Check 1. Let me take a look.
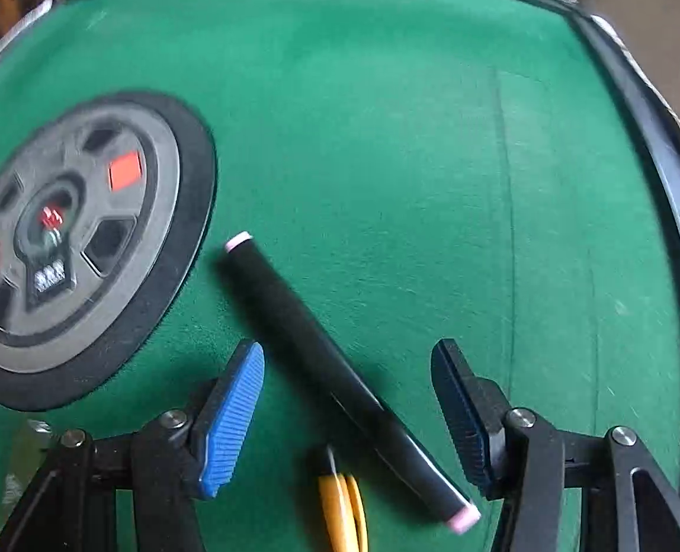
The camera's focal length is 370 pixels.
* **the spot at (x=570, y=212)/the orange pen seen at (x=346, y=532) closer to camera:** The orange pen seen at (x=346, y=532)
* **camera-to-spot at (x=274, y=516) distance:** 11.7 centimetres
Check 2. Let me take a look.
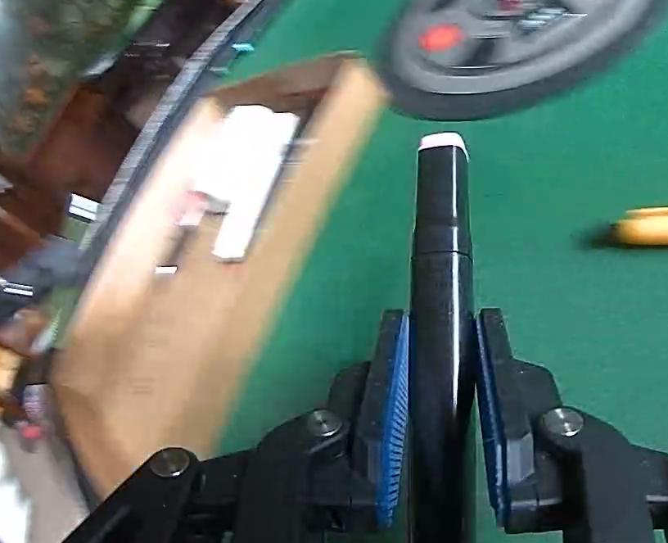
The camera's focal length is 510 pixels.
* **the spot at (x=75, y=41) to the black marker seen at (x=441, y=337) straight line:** 345.9 centimetres
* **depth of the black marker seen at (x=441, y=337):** 10.6 centimetres
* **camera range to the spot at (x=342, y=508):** 6.9 centimetres
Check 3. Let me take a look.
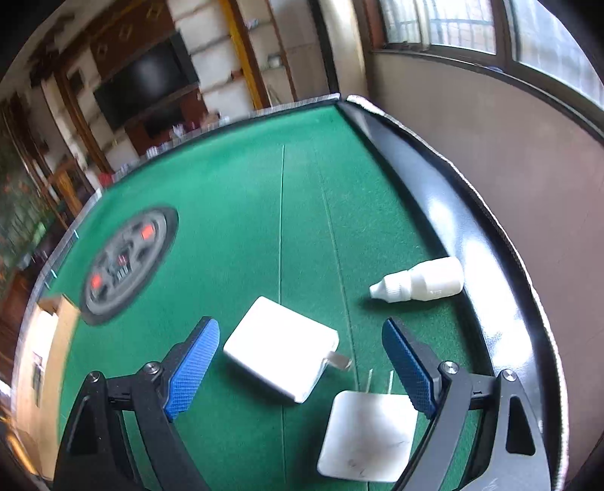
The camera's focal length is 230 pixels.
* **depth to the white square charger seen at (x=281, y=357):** 11.9 centimetres
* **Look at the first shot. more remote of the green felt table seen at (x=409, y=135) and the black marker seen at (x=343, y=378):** The green felt table
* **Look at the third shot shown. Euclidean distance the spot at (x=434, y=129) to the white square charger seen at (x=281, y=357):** 142.0 centimetres
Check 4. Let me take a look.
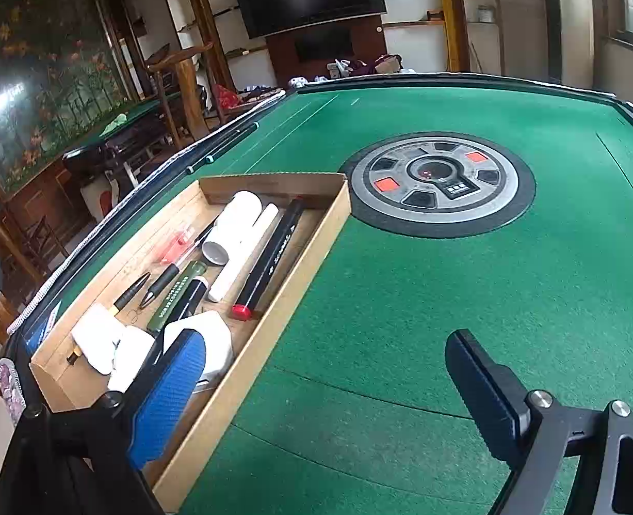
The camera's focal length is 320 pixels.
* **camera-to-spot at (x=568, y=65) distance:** 119.6 centimetres
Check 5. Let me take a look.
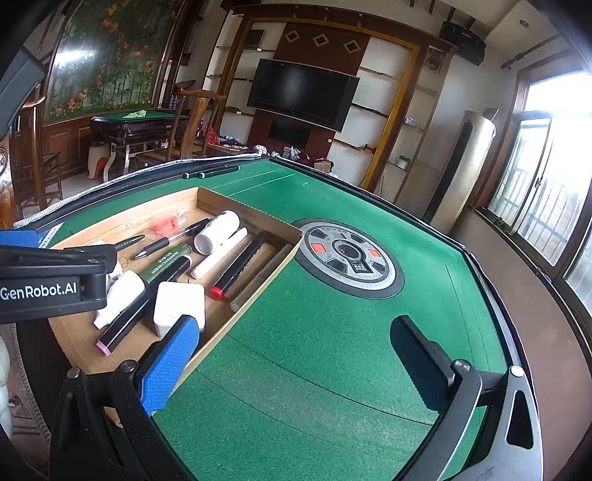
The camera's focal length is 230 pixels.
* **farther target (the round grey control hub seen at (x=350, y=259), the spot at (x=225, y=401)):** The round grey control hub seen at (x=350, y=259)
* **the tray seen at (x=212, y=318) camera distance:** 20.2 centimetres
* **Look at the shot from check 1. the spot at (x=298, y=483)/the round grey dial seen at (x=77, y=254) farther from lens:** The round grey dial seen at (x=77, y=254)
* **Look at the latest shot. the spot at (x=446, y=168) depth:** 171.2 centimetres
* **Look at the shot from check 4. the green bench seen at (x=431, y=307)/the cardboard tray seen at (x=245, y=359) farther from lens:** The green bench
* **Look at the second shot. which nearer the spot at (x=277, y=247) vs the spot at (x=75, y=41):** The spot at (x=277, y=247)
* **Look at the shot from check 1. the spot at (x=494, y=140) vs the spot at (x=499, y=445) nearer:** The spot at (x=499, y=445)
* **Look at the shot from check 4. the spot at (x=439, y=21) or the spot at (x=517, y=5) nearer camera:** The spot at (x=517, y=5)
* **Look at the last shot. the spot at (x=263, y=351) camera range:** 19.4 centimetres
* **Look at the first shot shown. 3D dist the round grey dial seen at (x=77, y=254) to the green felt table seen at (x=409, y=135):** 19.9 centimetres
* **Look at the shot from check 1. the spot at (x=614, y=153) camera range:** 19.8 centimetres
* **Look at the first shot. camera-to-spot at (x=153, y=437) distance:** 6.8 centimetres
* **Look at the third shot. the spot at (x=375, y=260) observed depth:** 18.1 centimetres
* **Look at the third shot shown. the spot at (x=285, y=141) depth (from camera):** 37.7 centimetres
